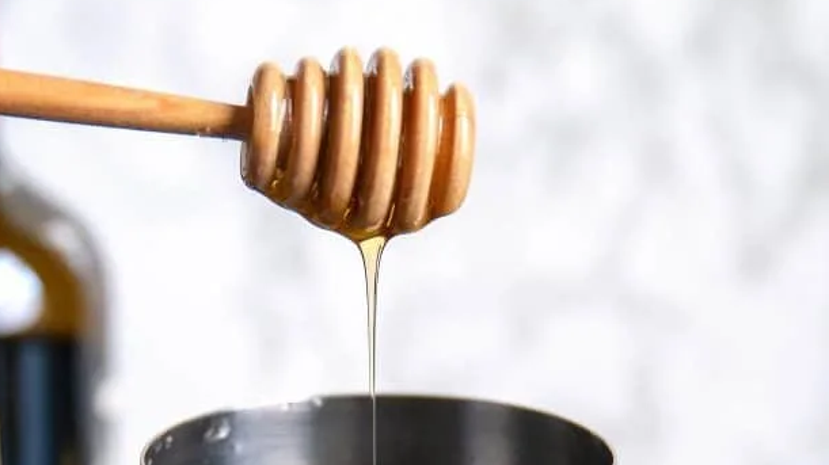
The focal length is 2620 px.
The physical width of the grooved honey dipper head comes out to 0.04 metres.
